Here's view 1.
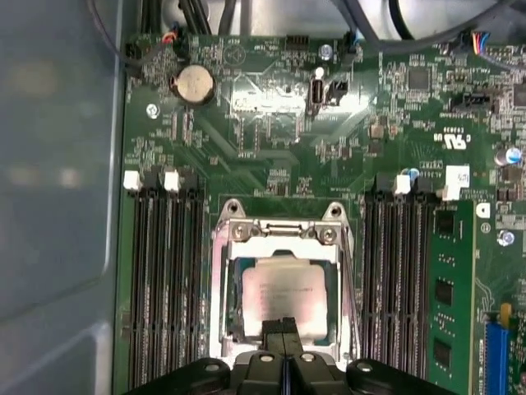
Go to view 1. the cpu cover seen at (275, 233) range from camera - 0.17 m
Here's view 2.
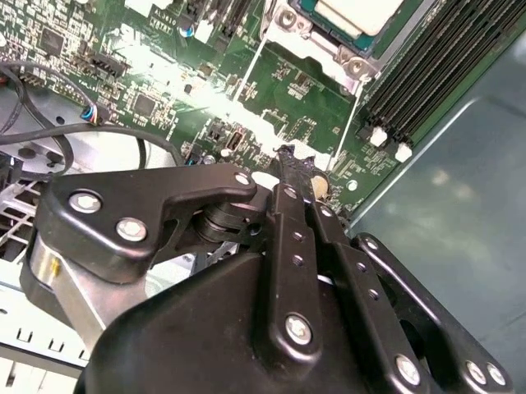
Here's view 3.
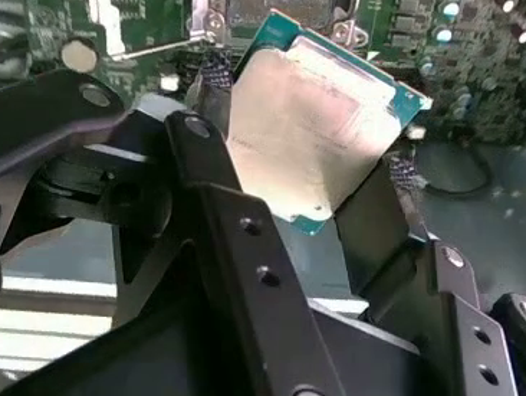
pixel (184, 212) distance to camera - 0.09 m
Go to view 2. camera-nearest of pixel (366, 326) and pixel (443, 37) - pixel (366, 326)
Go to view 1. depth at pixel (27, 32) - 0.11 m
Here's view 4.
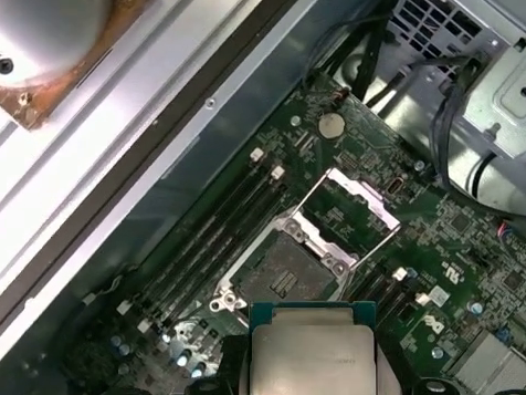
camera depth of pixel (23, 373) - 0.27 m
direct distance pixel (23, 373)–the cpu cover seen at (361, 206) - 0.25 m
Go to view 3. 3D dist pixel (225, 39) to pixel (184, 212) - 0.25 m
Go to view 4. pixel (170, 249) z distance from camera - 0.34 m
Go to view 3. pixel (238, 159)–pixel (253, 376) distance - 0.09 m
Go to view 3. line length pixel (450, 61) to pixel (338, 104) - 0.22 m
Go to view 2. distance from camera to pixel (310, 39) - 0.17 m
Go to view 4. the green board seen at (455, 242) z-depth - 0.33 m
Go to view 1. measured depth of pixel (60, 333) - 0.13 m
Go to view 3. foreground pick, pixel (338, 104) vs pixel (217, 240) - pixel (217, 240)
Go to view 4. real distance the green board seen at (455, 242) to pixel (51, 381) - 0.29 m
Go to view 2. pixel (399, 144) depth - 0.20 m
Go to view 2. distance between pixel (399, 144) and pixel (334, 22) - 0.08 m
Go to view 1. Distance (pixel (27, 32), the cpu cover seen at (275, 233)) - 0.13 m
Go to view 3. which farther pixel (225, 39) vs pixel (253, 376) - pixel (225, 39)
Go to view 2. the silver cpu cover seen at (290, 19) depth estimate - 0.17 m
